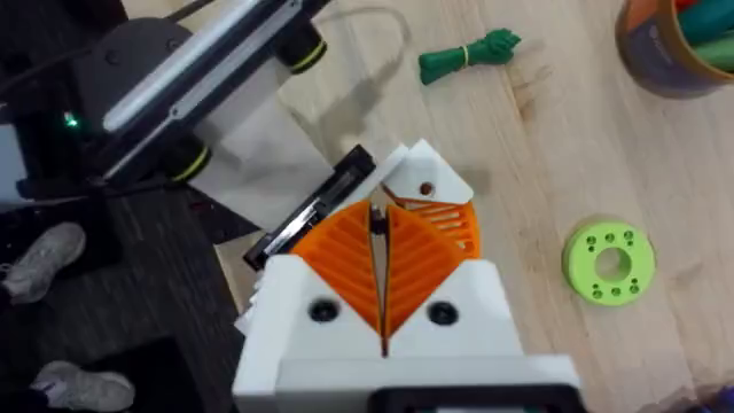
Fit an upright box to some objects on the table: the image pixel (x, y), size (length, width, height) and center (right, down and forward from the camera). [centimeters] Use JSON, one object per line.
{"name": "green cable bundle", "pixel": [497, 47], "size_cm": [10.0, 3.0, 2.3], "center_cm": [10.2, -15.1, 42.3]}
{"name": "lime green ring", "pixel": [637, 269], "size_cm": [9.2, 8.6, 2.1], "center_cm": [24.9, 5.8, 43.8]}

